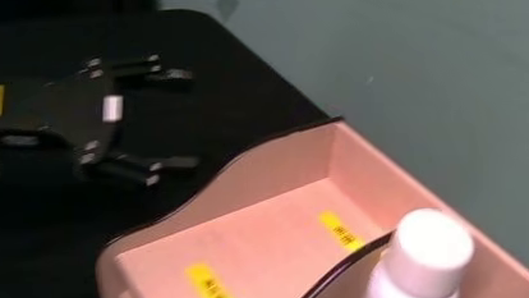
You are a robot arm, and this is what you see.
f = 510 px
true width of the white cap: 3.3 centimeters
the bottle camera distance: 22.2 centimeters
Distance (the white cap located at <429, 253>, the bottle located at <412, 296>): 2.4 centimeters
